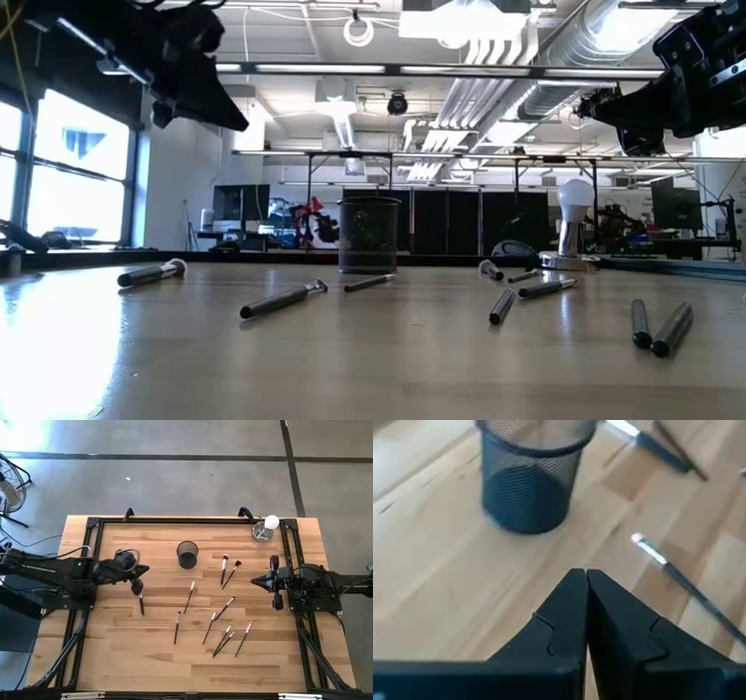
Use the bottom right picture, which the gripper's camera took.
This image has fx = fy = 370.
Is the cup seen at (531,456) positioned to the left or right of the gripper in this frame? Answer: Should be left.
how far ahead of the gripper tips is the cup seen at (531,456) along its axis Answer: Close to 14.7 cm.
